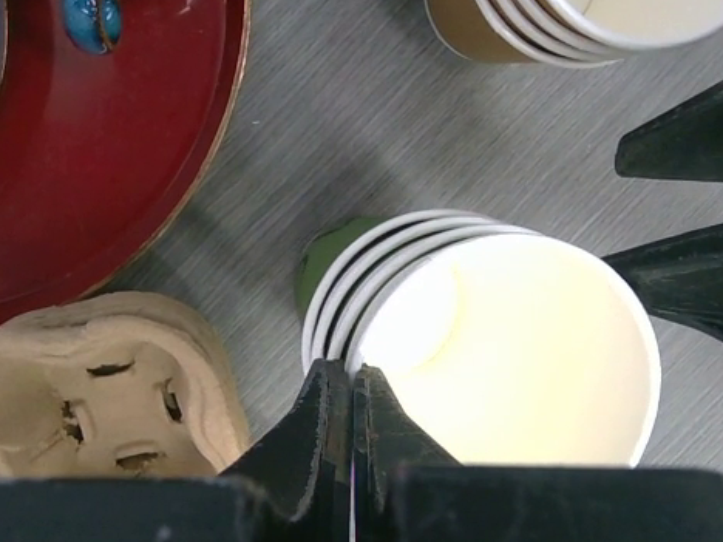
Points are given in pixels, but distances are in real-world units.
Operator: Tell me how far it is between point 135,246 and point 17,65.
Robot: 9.0 centimetres
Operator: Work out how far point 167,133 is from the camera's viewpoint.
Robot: 27.2 centimetres
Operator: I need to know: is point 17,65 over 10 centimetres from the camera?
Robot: Yep
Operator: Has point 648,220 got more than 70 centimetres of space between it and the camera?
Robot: Nope
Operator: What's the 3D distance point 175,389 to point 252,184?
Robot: 10.1 centimetres
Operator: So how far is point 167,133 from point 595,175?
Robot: 21.3 centimetres
